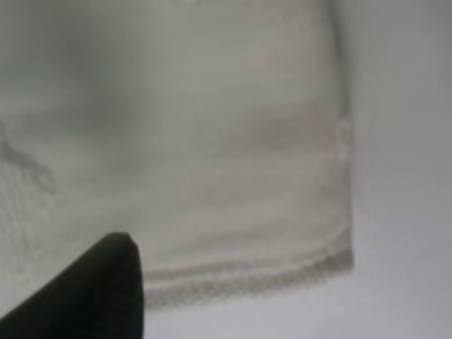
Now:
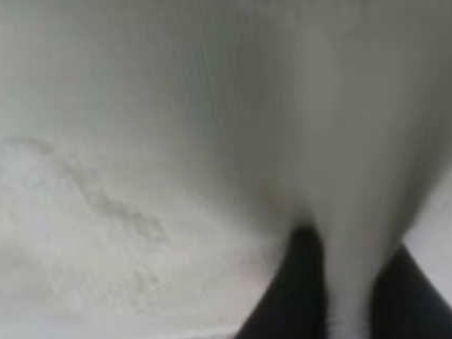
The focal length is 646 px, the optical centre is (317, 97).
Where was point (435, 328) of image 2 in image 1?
on the gripper
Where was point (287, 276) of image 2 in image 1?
on the gripper
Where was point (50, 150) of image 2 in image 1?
out of view
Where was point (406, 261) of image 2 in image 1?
on the gripper
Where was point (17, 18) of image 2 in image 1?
out of view
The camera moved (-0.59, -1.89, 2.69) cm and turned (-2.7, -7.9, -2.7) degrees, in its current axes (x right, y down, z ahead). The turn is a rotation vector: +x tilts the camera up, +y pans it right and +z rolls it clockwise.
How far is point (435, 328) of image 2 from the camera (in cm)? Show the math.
In image 1: it moves with the camera, so can't triangulate
Depth by eye ≈ 8.6 cm
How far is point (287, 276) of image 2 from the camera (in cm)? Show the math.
In image 1: it moves with the camera, so can't triangulate
Depth by eye ≈ 10.0 cm
